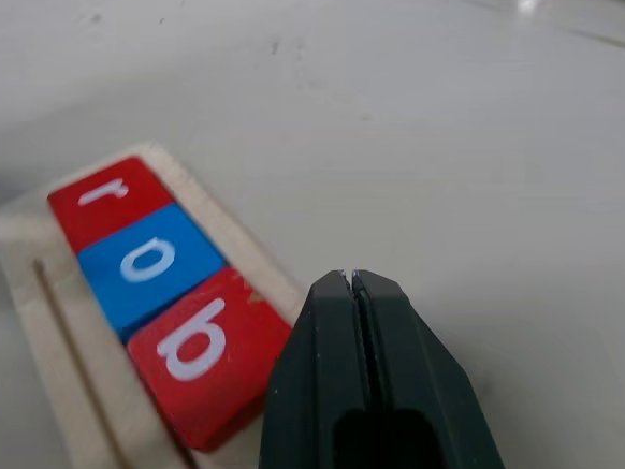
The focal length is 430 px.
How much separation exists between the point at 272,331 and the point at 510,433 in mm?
53

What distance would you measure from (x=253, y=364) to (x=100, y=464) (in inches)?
1.47

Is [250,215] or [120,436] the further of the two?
[250,215]

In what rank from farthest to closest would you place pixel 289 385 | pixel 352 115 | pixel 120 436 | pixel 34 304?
pixel 352 115 > pixel 34 304 > pixel 120 436 > pixel 289 385

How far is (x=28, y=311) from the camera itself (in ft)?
0.368

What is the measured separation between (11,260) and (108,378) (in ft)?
0.187

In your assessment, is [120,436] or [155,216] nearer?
[120,436]

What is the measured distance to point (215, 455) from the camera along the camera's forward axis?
84mm

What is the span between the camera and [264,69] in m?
0.185

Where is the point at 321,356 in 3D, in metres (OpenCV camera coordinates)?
(0.001, 0.019, 0.065)

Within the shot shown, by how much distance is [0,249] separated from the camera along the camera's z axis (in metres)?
0.127

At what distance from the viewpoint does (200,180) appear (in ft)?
0.456

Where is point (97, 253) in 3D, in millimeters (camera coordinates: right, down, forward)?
(-59, 5, 114)

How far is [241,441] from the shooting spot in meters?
0.086

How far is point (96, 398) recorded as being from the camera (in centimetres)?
9.4

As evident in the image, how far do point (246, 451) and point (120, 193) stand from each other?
0.284 ft

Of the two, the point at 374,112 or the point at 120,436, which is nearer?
the point at 120,436

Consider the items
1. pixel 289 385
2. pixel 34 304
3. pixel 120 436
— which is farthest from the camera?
pixel 34 304

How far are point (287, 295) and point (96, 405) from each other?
0.050 metres

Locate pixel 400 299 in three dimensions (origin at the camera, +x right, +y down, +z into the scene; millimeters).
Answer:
(16, 12, 80)

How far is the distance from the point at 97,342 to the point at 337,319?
65mm

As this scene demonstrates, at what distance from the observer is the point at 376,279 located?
0.090 m

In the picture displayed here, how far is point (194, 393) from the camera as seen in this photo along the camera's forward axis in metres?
0.086
